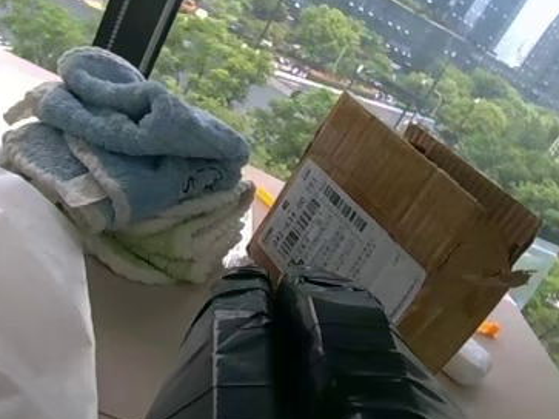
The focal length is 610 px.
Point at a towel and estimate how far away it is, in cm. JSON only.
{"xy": [114, 145], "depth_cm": 34.8}
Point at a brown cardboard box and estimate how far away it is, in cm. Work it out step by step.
Position in the image: (381, 207)
Edge pixels: (296, 169), (502, 295)
Size in the image = √((502 - 296)² + (295 - 169)²) = 241 px
Physical size ≈ 15.6 cm
Depth = focal length · physical size / size in the image = 610 · 15.6 / 241 = 39.5 cm
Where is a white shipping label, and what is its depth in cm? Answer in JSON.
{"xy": [319, 228], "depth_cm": 40.2}
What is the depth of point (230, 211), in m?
0.391
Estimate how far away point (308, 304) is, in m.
0.072
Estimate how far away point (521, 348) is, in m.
0.529
